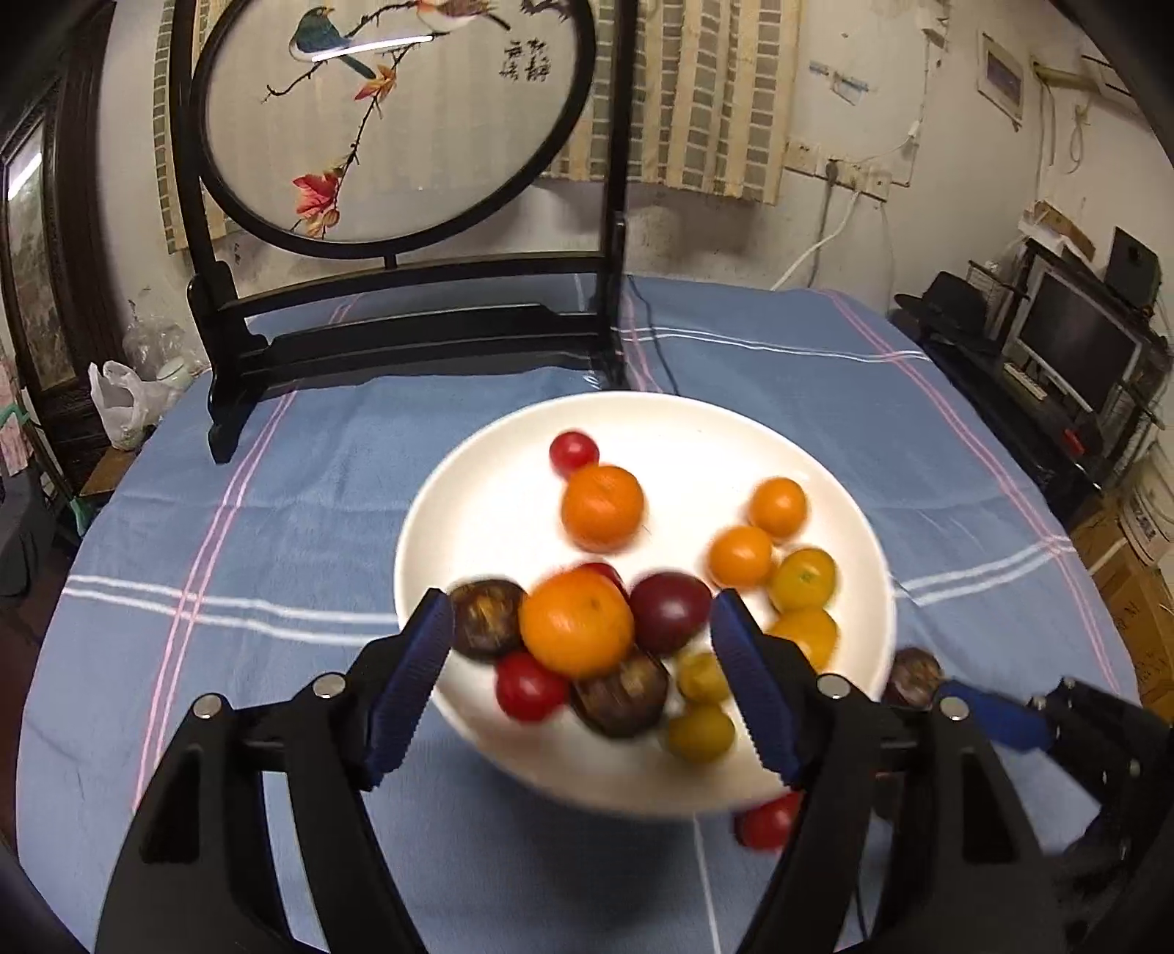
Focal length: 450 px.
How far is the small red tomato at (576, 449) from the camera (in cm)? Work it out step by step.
True size ≈ 3.0 cm
Opposite edges: (551, 464), (594, 440)
Size in pixels = √((594 - 551)² + (464 - 440)²) = 49 px
Distance from the camera = focal length · true size / size in pixels = 450 · 3.0 / 49 = 27.6 cm
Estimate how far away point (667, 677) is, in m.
0.173
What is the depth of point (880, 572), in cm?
20.2
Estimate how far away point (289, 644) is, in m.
0.192
